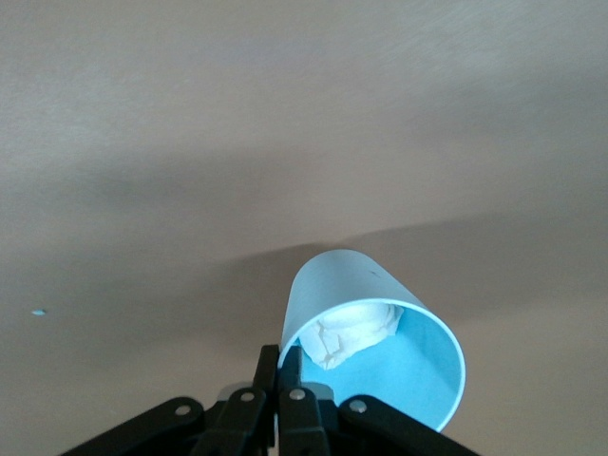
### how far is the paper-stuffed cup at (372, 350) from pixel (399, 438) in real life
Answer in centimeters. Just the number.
12.0

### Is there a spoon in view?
No, there is no spoon in view.

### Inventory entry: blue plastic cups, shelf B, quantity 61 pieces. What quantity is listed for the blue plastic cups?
61 pieces

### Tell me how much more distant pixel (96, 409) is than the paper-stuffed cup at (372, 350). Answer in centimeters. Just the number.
7.0

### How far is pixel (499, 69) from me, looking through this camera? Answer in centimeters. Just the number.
20.5

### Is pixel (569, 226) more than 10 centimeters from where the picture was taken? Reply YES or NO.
YES

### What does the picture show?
A black gripper is at a light blue cup with a crumpled white material inside, against a plain greyish-beige surface.

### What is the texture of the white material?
Crumpled and wrinkled

